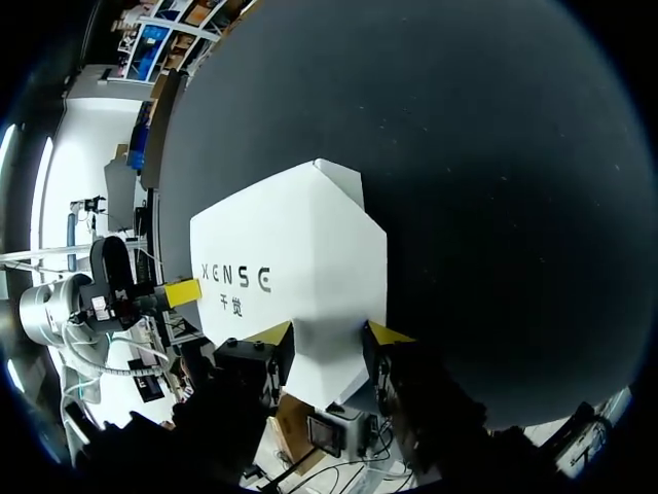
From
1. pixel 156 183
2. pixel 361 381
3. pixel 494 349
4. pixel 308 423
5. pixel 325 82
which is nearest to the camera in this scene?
pixel 494 349

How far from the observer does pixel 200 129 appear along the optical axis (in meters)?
0.30

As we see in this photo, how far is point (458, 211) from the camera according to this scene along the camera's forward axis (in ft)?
0.33

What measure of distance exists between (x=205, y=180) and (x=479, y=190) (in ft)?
1.09

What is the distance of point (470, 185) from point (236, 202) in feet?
0.49

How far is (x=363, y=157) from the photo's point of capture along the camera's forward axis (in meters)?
0.13

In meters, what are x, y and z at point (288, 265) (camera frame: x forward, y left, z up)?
(0.113, 0.023, -0.009)

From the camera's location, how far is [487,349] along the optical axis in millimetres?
88

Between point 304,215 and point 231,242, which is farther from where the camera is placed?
point 231,242

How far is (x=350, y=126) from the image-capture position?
5.27 inches

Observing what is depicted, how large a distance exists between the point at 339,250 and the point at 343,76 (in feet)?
0.46

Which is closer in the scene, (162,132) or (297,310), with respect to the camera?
(297,310)

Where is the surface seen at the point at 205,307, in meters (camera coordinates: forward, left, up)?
(0.205, 0.140, -0.066)

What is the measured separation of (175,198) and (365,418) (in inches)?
42.88

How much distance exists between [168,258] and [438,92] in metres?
0.62

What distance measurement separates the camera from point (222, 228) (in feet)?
0.53

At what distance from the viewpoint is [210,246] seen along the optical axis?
180 millimetres

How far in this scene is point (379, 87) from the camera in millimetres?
118

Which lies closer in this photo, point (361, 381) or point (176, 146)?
point (361, 381)

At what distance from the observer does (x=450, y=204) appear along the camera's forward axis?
10.1 cm

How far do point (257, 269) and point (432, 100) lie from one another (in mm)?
153

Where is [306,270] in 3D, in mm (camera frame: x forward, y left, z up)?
(106, 12, -11)

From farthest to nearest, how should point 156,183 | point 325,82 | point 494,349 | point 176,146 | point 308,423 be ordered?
point 156,183, point 308,423, point 176,146, point 325,82, point 494,349
